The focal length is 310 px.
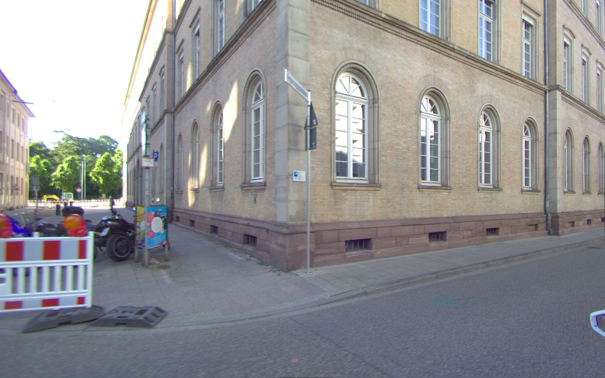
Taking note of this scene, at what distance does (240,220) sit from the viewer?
327 inches

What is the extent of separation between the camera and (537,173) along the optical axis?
1289cm

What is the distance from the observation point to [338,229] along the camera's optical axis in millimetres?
7072

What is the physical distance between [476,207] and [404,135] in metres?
4.12

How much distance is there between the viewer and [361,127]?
8.12 m

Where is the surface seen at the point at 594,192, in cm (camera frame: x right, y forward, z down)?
(1599, 1715, 9)

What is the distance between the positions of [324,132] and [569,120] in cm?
1423

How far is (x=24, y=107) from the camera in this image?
4191 centimetres

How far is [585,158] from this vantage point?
16.2 m

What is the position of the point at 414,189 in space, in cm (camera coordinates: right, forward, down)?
(306, 866, -5)

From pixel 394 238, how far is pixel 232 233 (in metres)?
4.43

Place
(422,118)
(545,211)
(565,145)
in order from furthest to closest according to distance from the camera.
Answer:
(565,145) > (545,211) > (422,118)

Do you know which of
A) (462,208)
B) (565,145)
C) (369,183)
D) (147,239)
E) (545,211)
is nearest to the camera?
(147,239)

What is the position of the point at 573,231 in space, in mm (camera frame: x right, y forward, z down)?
(11416, 13210, 1656)

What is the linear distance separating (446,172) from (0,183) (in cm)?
4284

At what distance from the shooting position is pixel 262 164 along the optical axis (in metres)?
7.42

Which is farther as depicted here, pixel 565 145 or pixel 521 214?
pixel 565 145

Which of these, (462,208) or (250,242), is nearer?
(250,242)

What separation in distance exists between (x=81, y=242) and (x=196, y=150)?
9.83 meters

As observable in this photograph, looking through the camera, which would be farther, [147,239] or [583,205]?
[583,205]

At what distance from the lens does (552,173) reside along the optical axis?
12922 millimetres

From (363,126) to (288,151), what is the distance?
2536mm

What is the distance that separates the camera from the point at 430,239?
8.92 metres
